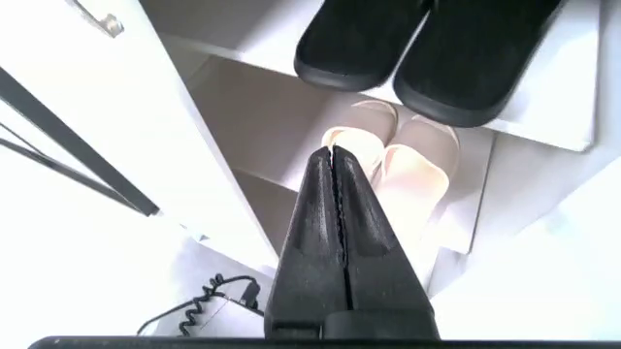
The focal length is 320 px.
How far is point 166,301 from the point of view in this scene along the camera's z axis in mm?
753

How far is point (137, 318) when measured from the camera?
0.747 m

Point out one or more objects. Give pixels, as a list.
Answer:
- black slippers [426, 39]
- coiled black cable [210, 297]
- beige slippers [408, 166]
